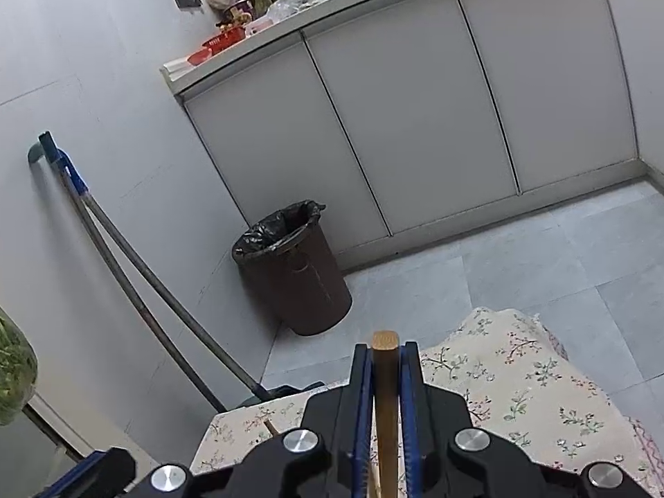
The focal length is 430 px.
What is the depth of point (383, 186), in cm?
120.2
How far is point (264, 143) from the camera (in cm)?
113.6
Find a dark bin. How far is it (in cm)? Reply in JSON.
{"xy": [284, 256], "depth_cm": 102.8}
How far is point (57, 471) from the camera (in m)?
0.358
